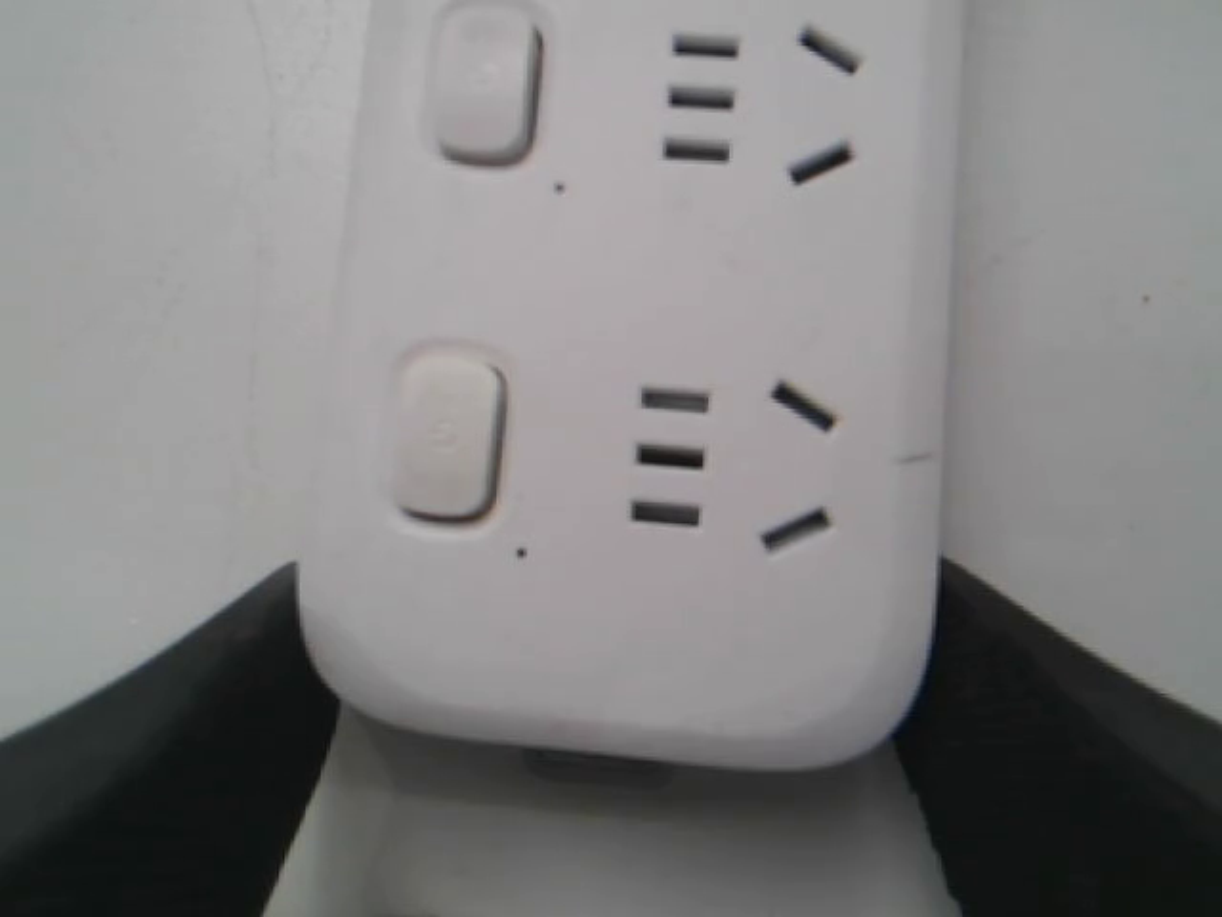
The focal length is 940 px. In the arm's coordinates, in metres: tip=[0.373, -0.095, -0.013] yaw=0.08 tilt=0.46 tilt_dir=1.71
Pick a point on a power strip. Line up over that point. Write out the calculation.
Power strip: at (631, 480)
Spot straight below the gripper: (620, 666)
Error right in the picture: about 0.001 m
Error up in the picture: about 0.023 m
Picture right, in the arm's axes = (cos(yaw), sin(yaw)) = (cos(0.08), sin(0.08)) = (0.997, 0.080)
Picture up, in the arm's axes = (-sin(yaw), cos(yaw)) = (-0.080, 0.997)
Move = error right * picture right + error up * picture up = 0.001 * (0.997, 0.080) + 0.023 * (-0.080, 0.997) = (-0.001, 0.023) m
New position = tip + move = (0.373, -0.095) + (-0.001, 0.023) = (0.372, -0.072) m
Distance to move = sqrt((-0.001)^2 + 0.023^2) = 0.023 m
Lined up before the move (within 0.02 m)? 0.023 >= 0.02, so no
